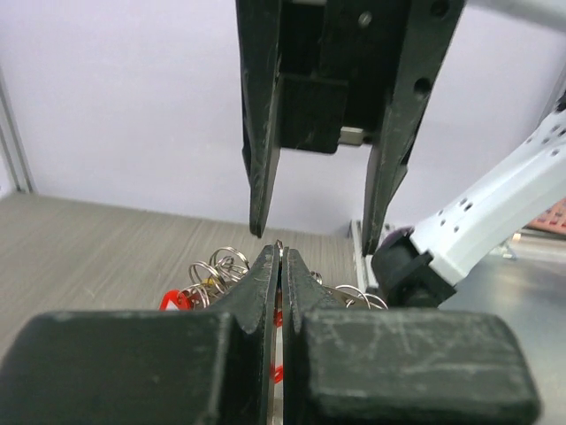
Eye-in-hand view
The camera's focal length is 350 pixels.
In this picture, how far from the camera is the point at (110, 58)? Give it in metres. I'd say 0.618 m.
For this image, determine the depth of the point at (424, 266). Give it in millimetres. Around 353 mm.
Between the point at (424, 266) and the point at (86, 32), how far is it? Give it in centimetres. approx 66.2 cm
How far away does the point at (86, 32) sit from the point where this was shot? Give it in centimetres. 60.0 cm or so.
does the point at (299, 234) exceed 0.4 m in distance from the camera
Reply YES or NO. YES
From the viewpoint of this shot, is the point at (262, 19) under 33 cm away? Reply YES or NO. YES
